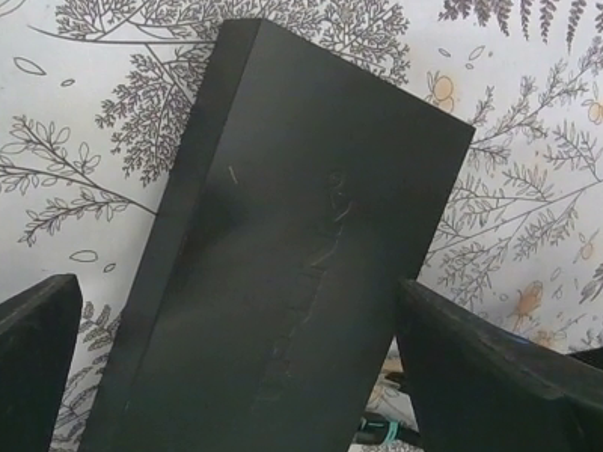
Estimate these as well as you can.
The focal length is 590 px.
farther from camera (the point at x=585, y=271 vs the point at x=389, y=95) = point at x=585, y=271
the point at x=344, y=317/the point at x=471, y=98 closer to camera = point at x=344, y=317
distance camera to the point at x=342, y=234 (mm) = 202
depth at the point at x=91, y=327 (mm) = 188
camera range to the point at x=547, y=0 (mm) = 265
